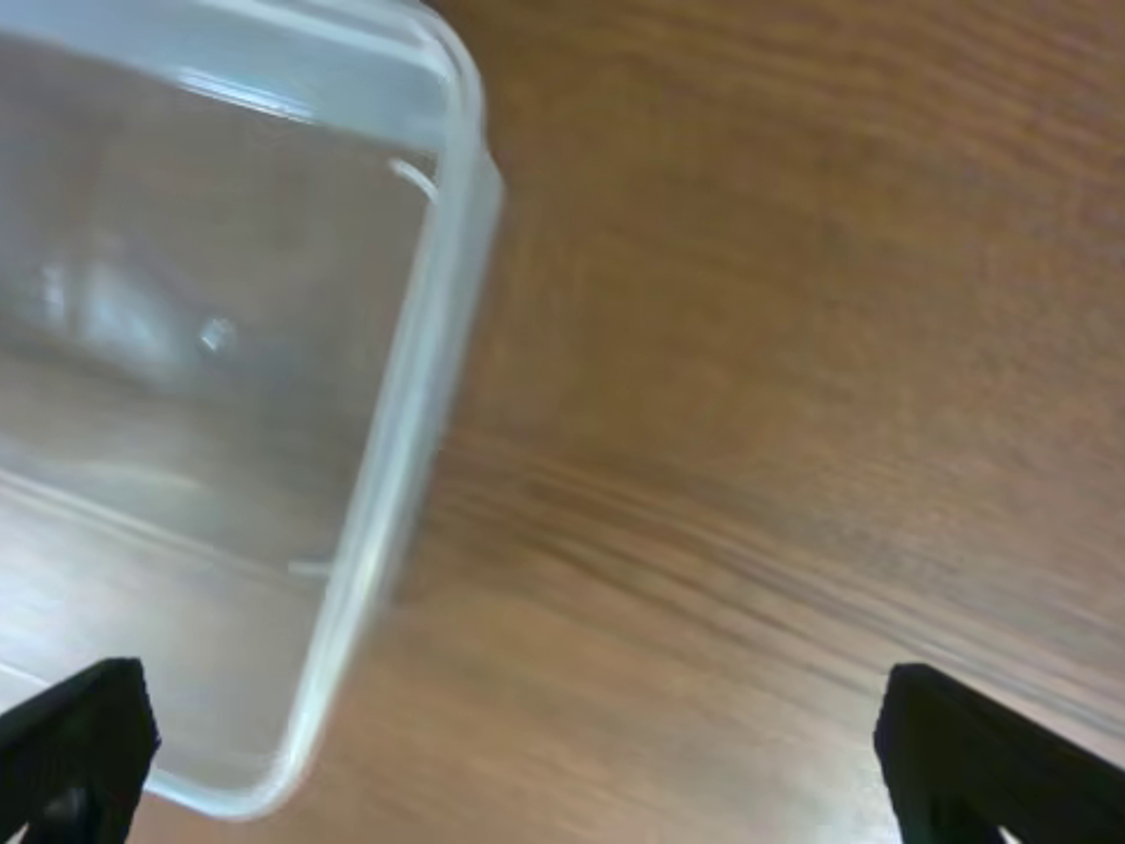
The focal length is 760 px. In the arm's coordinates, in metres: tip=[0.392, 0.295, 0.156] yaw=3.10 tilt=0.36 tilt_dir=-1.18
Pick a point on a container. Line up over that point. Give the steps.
Container: at (130, 207)
Where the gripper would land: (583, 472)
Error right in the image ~ -0.165 m
Error up in the image ~ 0.091 m
Image right, in the arm's axes = (cos(yaw), sin(yaw)) = (cos(3.10), sin(3.10)) = (-0.999, 0.042)
Image up, in the arm's axes = (-sin(yaw), cos(yaw)) = (-0.042, -0.999)
Move = error right * image right + error up * image up = -0.165 * (-0.999, 0.042) + 0.091 * (-0.042, -0.999) = (0.161, -0.098) m
New position = tip + move = (0.392, 0.295) + (0.161, -0.098) = (0.553, 0.197) m
Distance to move = sqrt(0.161**2 + (-0.098)**2) = 0.188 m
Lined up before moving (within 0.02 m)? 0.188 >= 0.02, so no
